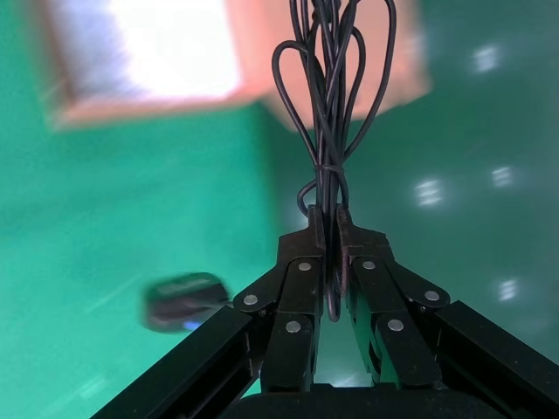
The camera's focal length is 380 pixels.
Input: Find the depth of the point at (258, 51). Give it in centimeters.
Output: 39.9 cm or so.
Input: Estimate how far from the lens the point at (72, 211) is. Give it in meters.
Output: About 0.321 m from the camera.
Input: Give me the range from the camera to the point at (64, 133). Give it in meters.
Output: Around 0.316 m.
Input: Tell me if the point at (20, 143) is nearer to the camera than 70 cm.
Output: yep
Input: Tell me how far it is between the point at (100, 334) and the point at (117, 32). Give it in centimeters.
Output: Estimated: 25.7 cm.
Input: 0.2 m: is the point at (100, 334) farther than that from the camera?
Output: yep
